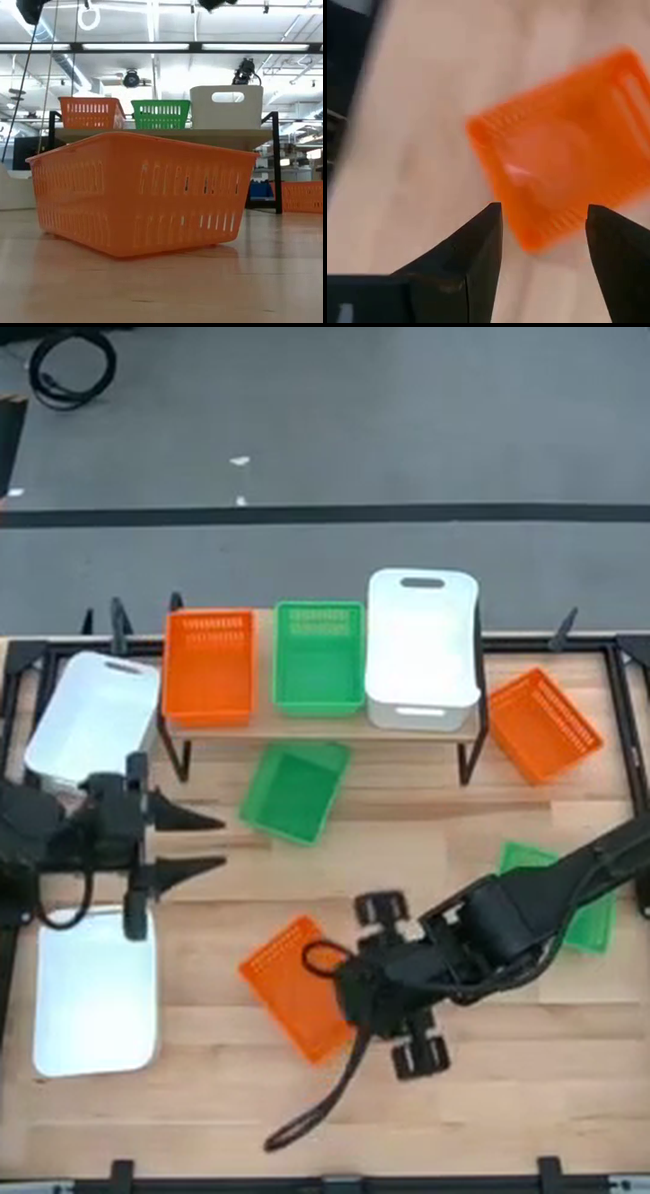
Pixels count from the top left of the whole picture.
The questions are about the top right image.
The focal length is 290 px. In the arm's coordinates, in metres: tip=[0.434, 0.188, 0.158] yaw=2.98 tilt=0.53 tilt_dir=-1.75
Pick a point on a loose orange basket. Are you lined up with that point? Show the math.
Loose orange basket: at (581, 145)
Going straight down, the gripper lands at: (532, 214)
Offset right in the picture ≈ 0.047 m
Offset up in the picture ≈ 0.065 m
Picture right, in the arm's axes = (cos(yaw), sin(yaw)) = (cos(2.98), sin(2.98)) = (-0.987, 0.161)
Picture up, in the arm's axes = (-sin(yaw), cos(yaw)) = (-0.161, -0.987)
Move = offset right × picture right + offset up × picture up = 0.047 × (-0.987, 0.161) + 0.065 × (-0.161, -0.987) = (-0.057, -0.057) m
Target = tip + move = (0.434, 0.188) + (-0.057, -0.057) = (0.377, 0.131) m
Length of the move = √((-0.057)² + (-0.057)²) = 0.081 m
Lined up (within 0.02 m)? 0.081 ≥ 0.02, so no
